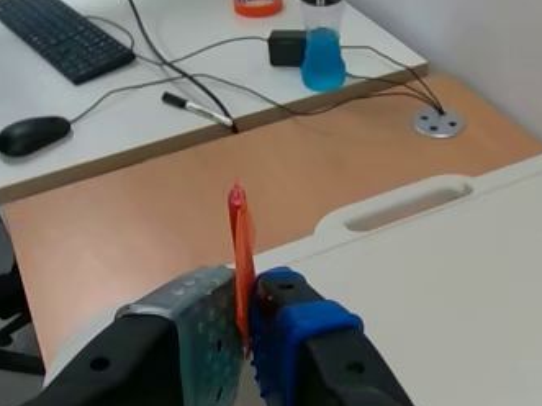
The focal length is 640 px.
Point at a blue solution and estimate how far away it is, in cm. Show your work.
Location: (323, 69)
Edges: (323, 28), (323, 90)
Size in pixels = 90 - 28 = 62 px
True size ≈ 8.7 cm
Distance from the camera = focal length × true size / size in pixels = 640 × 8.7 / 62 = 89.8 cm
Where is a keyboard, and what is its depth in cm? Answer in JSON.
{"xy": [82, 53], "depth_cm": 102.6}
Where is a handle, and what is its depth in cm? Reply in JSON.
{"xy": [385, 208], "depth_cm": 46.9}
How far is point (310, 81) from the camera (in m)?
0.958
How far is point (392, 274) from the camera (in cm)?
41.4
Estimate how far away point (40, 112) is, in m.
0.935
